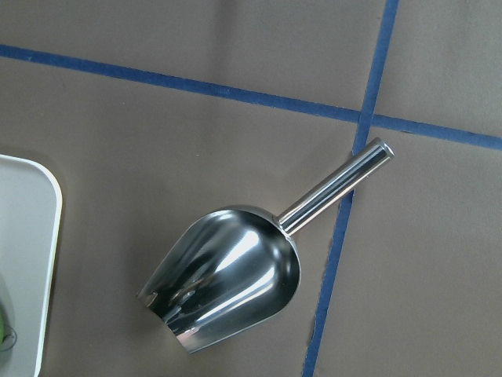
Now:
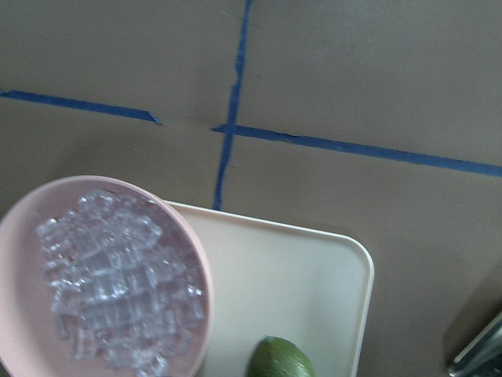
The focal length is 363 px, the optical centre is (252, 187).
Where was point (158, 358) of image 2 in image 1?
out of view
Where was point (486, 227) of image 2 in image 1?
[191, 153]
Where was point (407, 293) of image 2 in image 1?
[109, 226]
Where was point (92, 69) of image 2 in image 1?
out of view
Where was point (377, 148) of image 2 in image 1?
[72, 59]
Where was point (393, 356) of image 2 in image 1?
[96, 296]
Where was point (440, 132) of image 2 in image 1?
[140, 41]
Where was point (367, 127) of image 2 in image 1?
[60, 33]
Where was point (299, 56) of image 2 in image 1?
out of view
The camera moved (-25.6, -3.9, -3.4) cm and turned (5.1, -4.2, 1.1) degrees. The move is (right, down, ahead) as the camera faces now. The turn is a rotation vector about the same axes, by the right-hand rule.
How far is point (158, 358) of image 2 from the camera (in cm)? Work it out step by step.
Match in image 1: out of view, so can't triangulate
Depth by eye ≈ 34.3 cm
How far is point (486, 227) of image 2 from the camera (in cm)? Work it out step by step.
Match in image 1: (191, 153)
Lens distortion: small
With the camera's turn undone = (191, 153) rotated by (-5.1, 4.2, -1.1) degrees = (218, 186)
Shift in x = 218 - 486 = -268 px
Pixels from centre = 218 - 252 = -34 px
Depth = (focal length × move right - pixels from centre × move ahead) / shift = (363 × (-25.6) - (-34) × (-3.4)) / (-268) = (-9292.8 - 115.6) / (-268) = -9408.4 / (-268) = 35.1 cm
